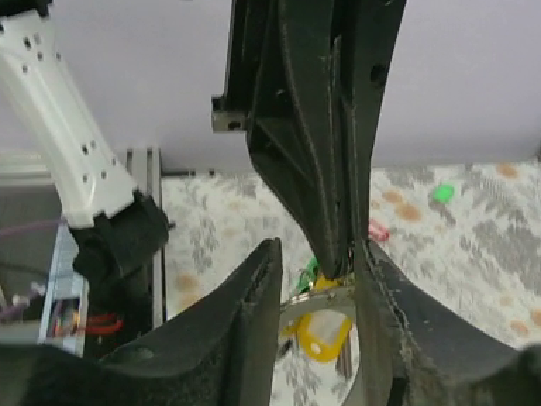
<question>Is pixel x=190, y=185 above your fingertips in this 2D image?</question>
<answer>Yes.</answer>
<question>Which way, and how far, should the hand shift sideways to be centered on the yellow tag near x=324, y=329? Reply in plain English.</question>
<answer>Estimate: 2mm right.</answer>
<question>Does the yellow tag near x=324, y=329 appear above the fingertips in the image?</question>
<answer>No.</answer>
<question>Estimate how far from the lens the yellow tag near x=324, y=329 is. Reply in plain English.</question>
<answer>Depth: 227mm.</answer>
